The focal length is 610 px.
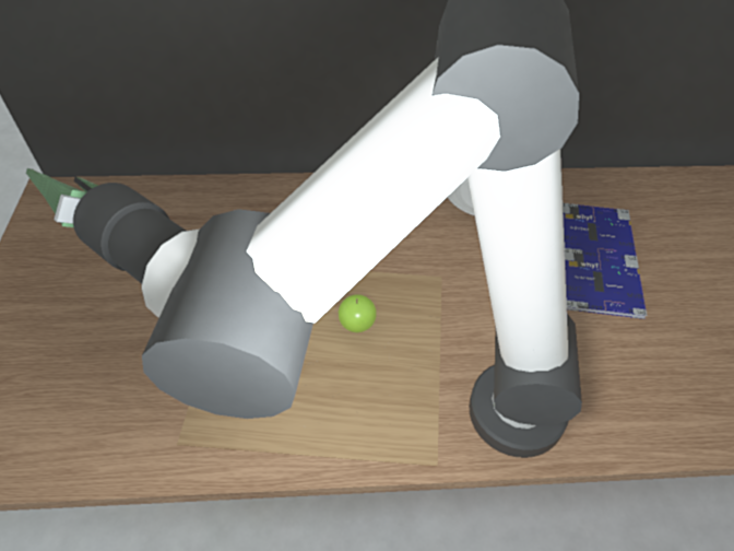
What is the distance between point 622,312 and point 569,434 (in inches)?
9.62

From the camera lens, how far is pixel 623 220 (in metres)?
1.109

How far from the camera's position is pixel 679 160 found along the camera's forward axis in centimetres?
128.7

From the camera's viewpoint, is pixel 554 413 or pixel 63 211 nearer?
pixel 63 211

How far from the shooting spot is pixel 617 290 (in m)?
1.005

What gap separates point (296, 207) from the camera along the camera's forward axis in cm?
42.6

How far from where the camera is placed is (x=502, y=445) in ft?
2.668

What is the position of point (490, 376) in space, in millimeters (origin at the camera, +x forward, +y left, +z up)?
(872, -180, -147)

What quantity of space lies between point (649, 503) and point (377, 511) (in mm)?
700

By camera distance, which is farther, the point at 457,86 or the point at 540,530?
the point at 540,530

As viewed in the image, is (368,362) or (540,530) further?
(540,530)

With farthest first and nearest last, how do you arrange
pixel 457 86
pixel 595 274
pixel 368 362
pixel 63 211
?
pixel 595 274
pixel 368 362
pixel 63 211
pixel 457 86

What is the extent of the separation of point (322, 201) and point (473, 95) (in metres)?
0.128

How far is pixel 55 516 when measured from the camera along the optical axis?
152.5cm

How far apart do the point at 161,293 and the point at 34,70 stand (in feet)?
2.795

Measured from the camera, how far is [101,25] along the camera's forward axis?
1023 millimetres

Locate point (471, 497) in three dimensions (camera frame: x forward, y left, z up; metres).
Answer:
(1.545, -0.268, -0.571)

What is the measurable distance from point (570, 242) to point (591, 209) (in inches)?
4.00

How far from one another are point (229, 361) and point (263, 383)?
0.030 metres

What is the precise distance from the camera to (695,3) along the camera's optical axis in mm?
1017

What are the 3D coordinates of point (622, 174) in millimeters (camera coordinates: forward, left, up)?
(1203, -515, 204)

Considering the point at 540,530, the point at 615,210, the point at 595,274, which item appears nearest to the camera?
the point at 595,274

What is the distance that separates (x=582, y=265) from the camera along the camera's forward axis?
1040mm
